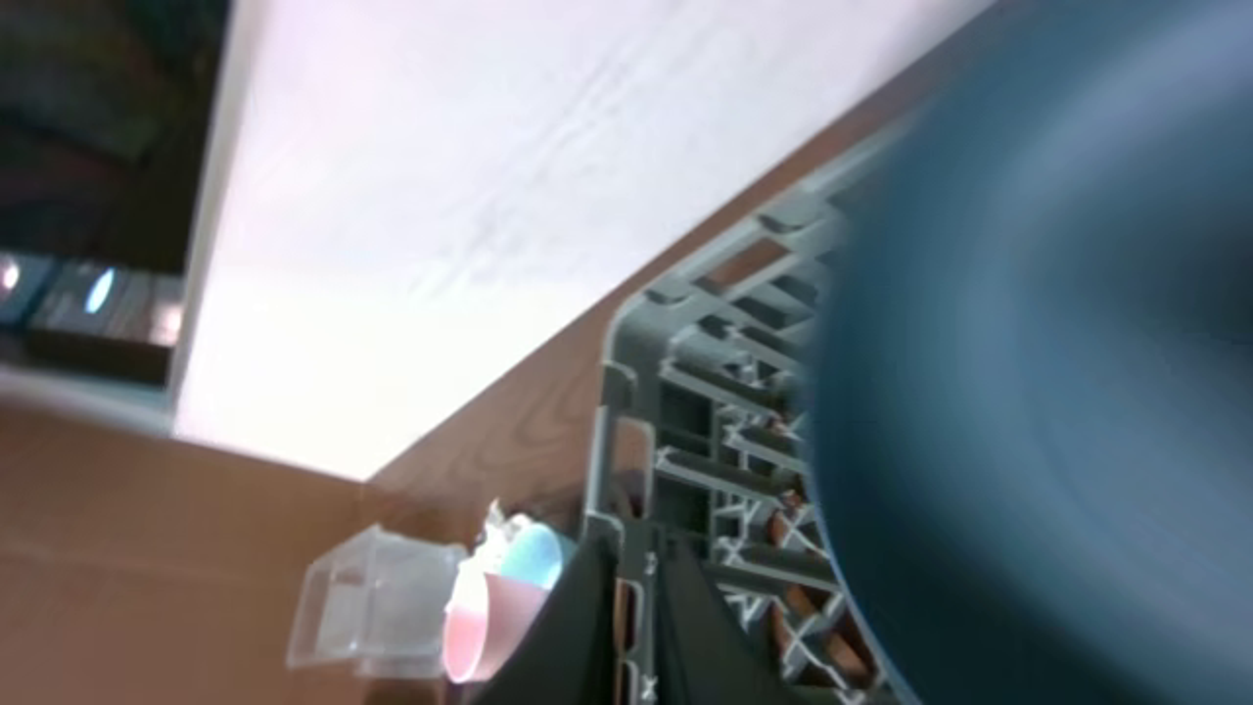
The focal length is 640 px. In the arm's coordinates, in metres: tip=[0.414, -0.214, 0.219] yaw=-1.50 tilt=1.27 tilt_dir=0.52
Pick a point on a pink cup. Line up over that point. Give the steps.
Pink cup: at (494, 606)
Spot straight below the gripper: (1193, 697)
Offset right in the image ≈ -0.349 m
Offset up in the image ≈ 0.079 m
Image right, in the arm's axes = (cos(yaw), sin(yaw)) = (cos(-1.50), sin(-1.50)) = (0.071, -0.997)
Image up, in the arm's axes = (-sin(yaw), cos(yaw)) = (0.997, 0.071)
Move = offset right · image right + offset up · image up = -0.349 · (0.071, -0.997) + 0.079 · (0.997, 0.071) = (0.054, 0.354) m
Goal = tip + move = (0.414, -0.214) + (0.054, 0.354) = (0.468, 0.140) m
Distance to move = √(0.054² + 0.354²) = 0.358 m
Already lined up (within 0.02 m)? 0.358 ≥ 0.02, so no
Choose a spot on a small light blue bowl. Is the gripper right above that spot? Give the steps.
Small light blue bowl: at (541, 549)
Spot straight below the gripper: (1193, 697)
Offset right in the image ≈ -0.371 m
Offset up in the image ≈ 0.133 m
Image right, in the arm's axes = (cos(yaw), sin(yaw)) = (cos(-1.50), sin(-1.50)) = (0.071, -0.997)
Image up, in the arm's axes = (-sin(yaw), cos(yaw)) = (0.997, 0.071)
Move = offset right · image right + offset up · image up = -0.371 · (0.071, -0.997) + 0.133 · (0.997, 0.071) = (0.106, 0.379) m
Goal = tip + move = (0.414, -0.214) + (0.106, 0.379) = (0.520, 0.165) m
Distance to move = √(0.106² + 0.379²) = 0.394 m
Lined up (within 0.02 m)? 0.394 ≥ 0.02, so no
